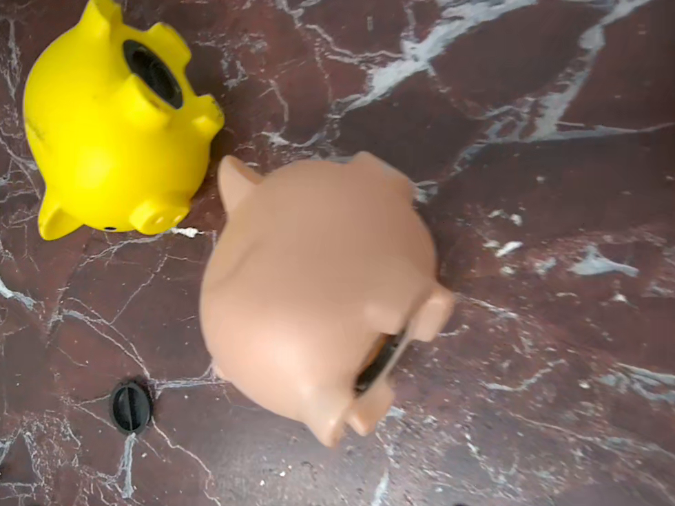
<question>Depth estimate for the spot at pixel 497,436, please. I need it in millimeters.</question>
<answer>260 millimeters</answer>
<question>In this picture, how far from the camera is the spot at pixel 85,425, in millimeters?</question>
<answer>319 millimeters</answer>
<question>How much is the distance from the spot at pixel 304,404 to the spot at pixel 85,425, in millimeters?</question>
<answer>233 millimeters</answer>
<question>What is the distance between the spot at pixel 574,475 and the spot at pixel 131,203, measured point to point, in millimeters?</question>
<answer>258 millimeters</answer>
